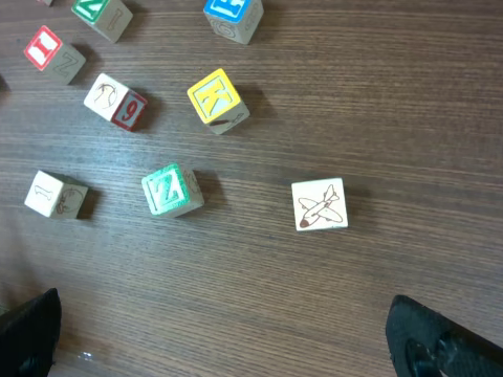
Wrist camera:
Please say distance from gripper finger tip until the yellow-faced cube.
Distance is 6.5 in.
